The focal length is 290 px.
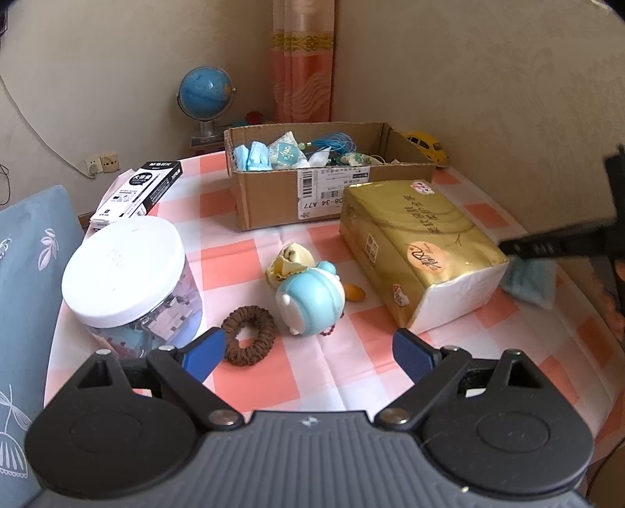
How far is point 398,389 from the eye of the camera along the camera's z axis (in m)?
0.182

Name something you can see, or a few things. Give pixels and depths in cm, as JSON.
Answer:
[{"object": "globe", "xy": [206, 94], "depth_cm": 84.9}, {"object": "blue toy teapot", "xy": [311, 299], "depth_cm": 18.6}, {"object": "black pen box", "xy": [141, 192], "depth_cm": 32.6}, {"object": "cardboard box", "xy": [274, 203], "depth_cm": 27.9}, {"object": "mask", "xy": [531, 279], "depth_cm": 22.7}, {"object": "gold tissue pack", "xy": [418, 250], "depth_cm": 19.5}]

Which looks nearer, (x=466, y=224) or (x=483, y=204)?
(x=466, y=224)

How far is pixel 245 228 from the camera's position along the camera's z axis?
292 millimetres

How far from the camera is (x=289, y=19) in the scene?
2.005 ft

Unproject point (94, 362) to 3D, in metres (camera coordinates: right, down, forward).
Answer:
(-0.071, 0.033, 0.073)

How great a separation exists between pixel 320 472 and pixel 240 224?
0.935 ft

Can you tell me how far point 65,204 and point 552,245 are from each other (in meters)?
0.979

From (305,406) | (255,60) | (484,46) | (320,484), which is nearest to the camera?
(320,484)

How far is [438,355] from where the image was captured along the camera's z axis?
0.325ft

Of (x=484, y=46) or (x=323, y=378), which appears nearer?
(x=323, y=378)

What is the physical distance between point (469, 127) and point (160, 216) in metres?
0.481

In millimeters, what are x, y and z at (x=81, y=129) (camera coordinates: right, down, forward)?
(-970, -568, 859)

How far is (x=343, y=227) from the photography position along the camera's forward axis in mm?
279

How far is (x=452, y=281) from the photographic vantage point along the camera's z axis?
177 millimetres

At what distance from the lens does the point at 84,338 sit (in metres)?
0.195

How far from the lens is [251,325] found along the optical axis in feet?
0.720

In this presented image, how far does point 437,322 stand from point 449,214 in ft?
0.306
